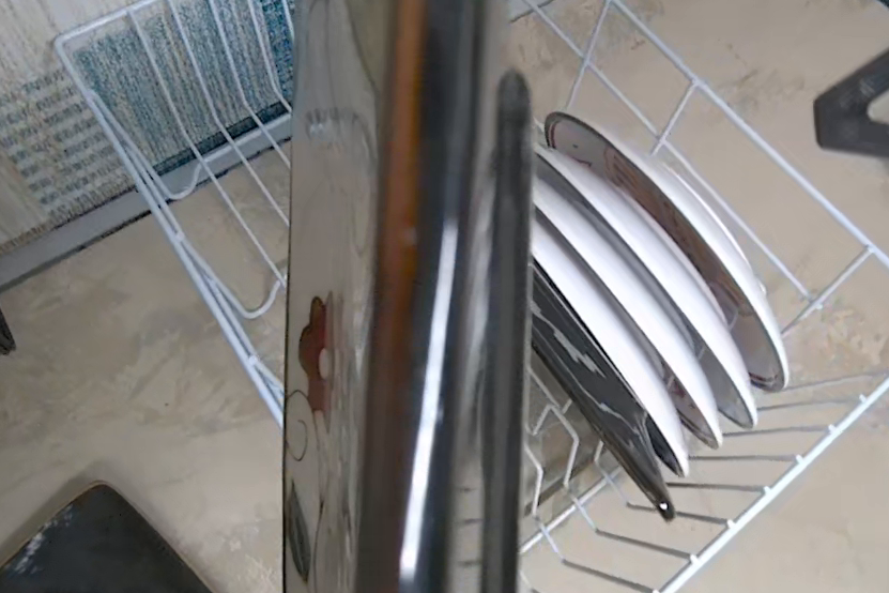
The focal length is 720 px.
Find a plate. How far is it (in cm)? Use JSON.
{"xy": [630, 291], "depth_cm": 30.1}
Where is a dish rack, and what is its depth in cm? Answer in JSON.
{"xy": [181, 67], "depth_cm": 50.1}
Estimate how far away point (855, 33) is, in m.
0.660
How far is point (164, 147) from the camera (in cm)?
54.0
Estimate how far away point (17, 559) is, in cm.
40.9
